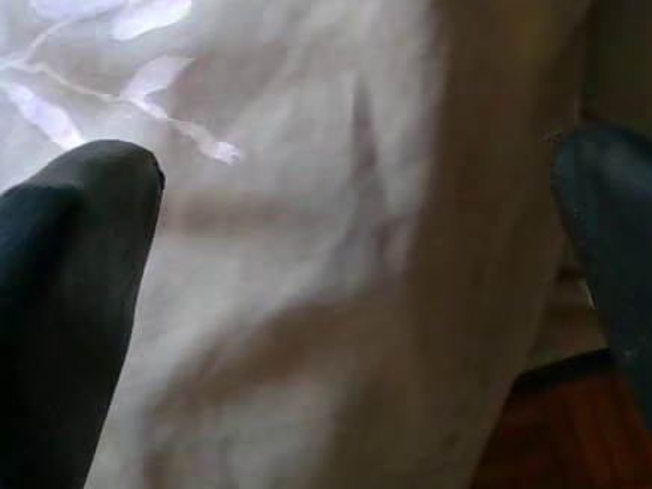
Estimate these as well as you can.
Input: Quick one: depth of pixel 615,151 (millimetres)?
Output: It's roughly 80 millimetres from the lens.
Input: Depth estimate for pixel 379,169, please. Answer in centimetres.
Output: That's 15.9 centimetres.
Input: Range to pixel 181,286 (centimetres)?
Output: The depth is 15.8 centimetres.
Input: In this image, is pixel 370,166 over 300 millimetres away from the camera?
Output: nope
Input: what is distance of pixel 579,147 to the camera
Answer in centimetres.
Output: That's 8.8 centimetres.
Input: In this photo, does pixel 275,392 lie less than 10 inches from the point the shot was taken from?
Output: yep
